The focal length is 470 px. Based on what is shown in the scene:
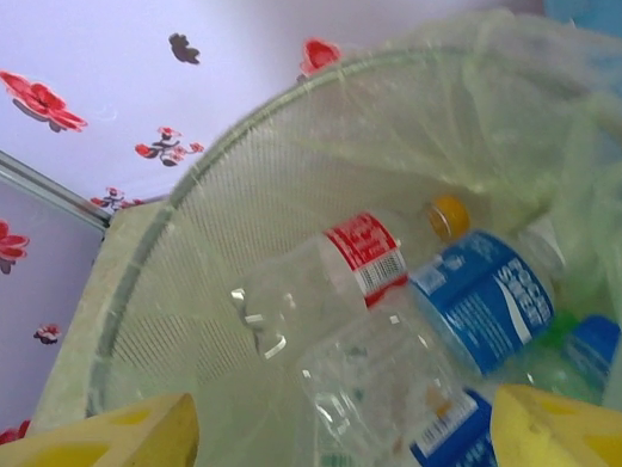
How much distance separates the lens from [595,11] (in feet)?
0.990

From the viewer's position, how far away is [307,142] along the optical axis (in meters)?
0.285

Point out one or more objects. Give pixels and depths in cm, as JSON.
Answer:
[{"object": "binned bottles", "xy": [481, 294], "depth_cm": 21.2}]

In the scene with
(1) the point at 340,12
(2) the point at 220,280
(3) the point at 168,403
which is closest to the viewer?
(3) the point at 168,403

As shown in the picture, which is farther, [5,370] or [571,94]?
[5,370]

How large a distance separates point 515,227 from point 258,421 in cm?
20.4

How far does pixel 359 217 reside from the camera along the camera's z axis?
0.950ft

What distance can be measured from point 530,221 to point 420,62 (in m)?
0.114

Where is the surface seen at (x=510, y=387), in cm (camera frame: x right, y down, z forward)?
(3.7, 2.9, 8.5)

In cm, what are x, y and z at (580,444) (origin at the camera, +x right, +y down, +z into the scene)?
(3.9, 3.1, 6.5)

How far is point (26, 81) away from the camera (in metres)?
0.627

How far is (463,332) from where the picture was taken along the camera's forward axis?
0.687ft

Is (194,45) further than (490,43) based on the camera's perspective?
Yes

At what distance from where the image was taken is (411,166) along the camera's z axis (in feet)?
0.918

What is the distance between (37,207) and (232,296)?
2.370 feet

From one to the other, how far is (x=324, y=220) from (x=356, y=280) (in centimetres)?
7.6

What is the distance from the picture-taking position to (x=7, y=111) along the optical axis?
0.691 metres

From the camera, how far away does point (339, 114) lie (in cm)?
26.7
